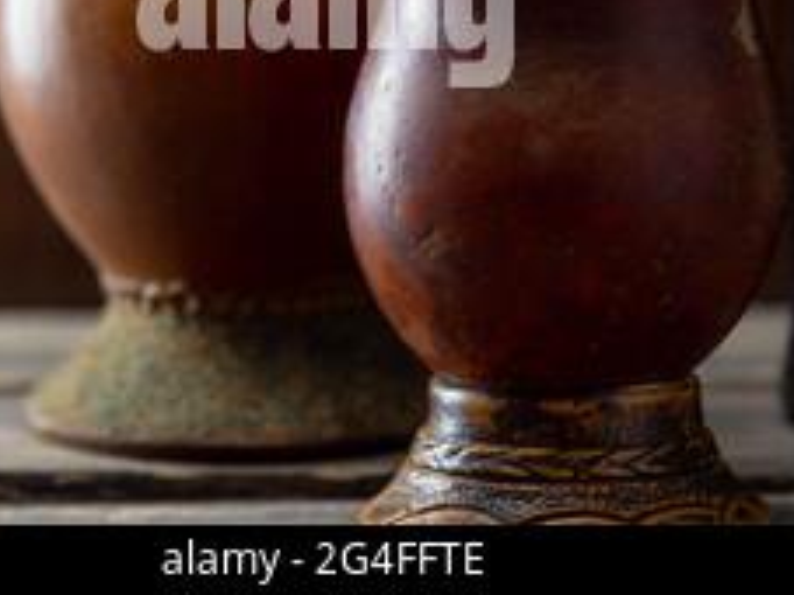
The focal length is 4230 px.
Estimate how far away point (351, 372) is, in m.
0.76
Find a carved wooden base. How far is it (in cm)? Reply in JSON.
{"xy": [568, 463], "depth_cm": 68.3}
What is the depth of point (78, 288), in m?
0.90
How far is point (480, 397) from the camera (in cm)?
68.8
